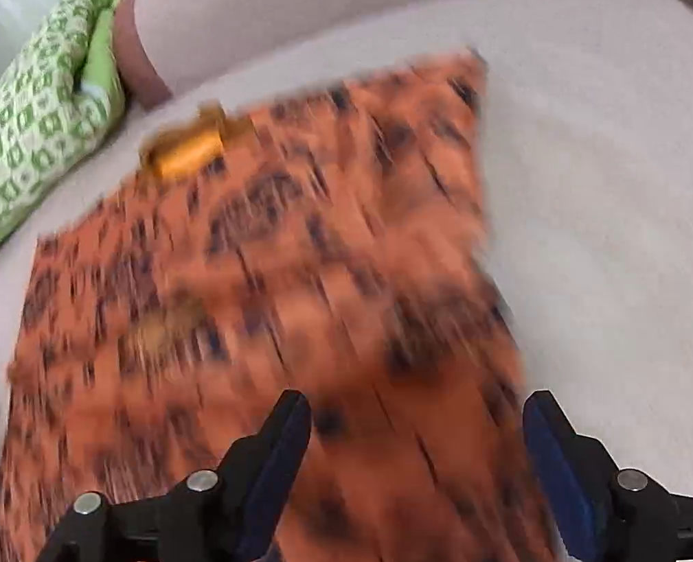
Q1. What depth would a depth sensor at the camera report for the spot at pixel <302, 53>?
A1. Depth: 50.5 cm.

Q2. distance from the spot at pixel <189, 425> to the spot at pixel <267, 458>?
A2. Approximately 16.3 cm.

Q3. What distance is the spot at pixel <187, 73> from the camera at?
A3. About 61.9 cm from the camera.

